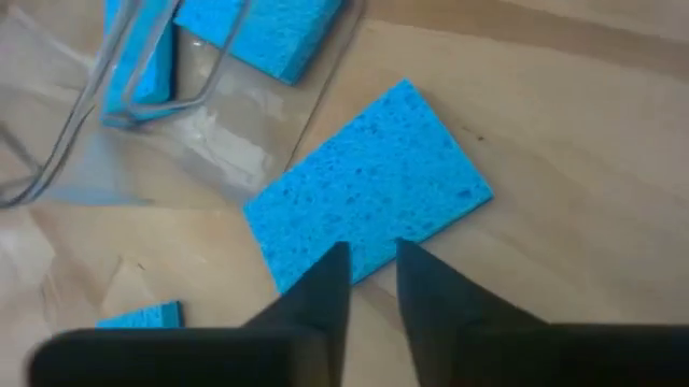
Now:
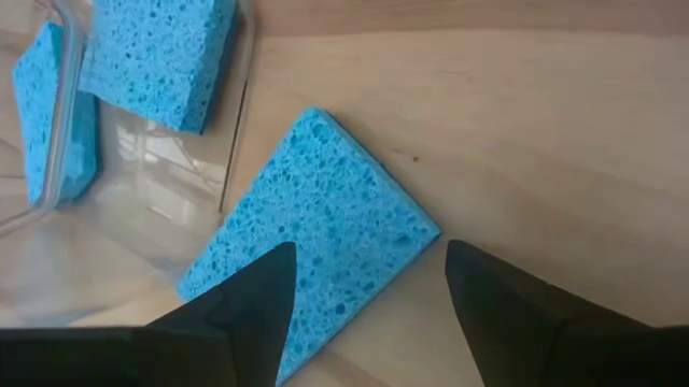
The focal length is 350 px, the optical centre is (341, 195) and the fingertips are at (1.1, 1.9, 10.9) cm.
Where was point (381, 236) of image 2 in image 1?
[447, 188]
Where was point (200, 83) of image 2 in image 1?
[307, 41]
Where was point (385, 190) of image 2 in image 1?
[460, 153]
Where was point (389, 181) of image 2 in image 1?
[461, 148]
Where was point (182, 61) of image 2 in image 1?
[295, 20]
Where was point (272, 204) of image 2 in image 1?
[355, 150]
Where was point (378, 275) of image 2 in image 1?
[438, 218]
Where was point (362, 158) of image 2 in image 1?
[444, 126]
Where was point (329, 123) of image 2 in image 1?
[420, 94]
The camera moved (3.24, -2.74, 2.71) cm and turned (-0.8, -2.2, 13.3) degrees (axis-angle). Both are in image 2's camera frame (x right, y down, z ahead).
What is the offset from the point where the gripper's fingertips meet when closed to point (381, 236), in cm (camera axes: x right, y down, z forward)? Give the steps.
Same point in image 1: (447, 188)
Lens distortion: small
Corrected for the turn = (447, 188) rotated by (0.8, 2.2, -13.3) degrees = (457, 157)
Parallax in y = 157 - 236 = -79 px
Pixels from centre = 157 - 195 = -38 px
Depth = (focal length × move down - pixels from centre × move ahead) / parallax = (350 × (-2.74) - (-38) × 2.71) / (-79) = (-959 - (-102.98)) / (-79) = -856.02 / (-79) = 10.8 cm
Right of the camera = (x - centre x) × depth / focal length = (381 - 341) × 10.8 / 350 = 1.2 cm
Down from the camera = (y - centre y) × depth / focal length = (236 - 195) × 10.8 / 350 = 1.3 cm
From the fingertips = (right, down, depth) - fingertips = (1.2, 1.3, 10.8) - (1.1, 1.9, 10.9) = (0.1, -0.6, -0.1) cm
Would the fingertips close on that exact spot? yes
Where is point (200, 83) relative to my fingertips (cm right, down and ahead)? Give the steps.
Same point in image 1: (307, 41)
Lens distortion: small
Corrected for the turn = (307, 41) rotated by (0.8, 2.2, -13.3) degrees = (285, 46)
Parallax in x = 285 - 200 = 85 px
Pixels from centre = 285 - 341 = -56 px
Depth = (focal length × move right - pixels from centre × move ahead) / parallax = (350 × 3.24 - (-56) × 2.71) / 85 = (1134 - (-151.76)) / 85 = 1285.76 / 85 = 15.1 cm
Right of the camera = (x - centre x) × depth / focal length = (200 - 341) × 15.1 / 350 = -6.1 cm
Down from the camera = (y - centre y) × depth / focal length = (83 - 195) × 15.1 / 350 = -4.8 cm
From the fingertips = (right, down, depth) - fingertips = (-6.1, -4.8, 15.1) - (1.1, 1.9, 10.9) = (-7.2, -6.7, 4.2) cm
Would the fingertips close on that exact spot? no
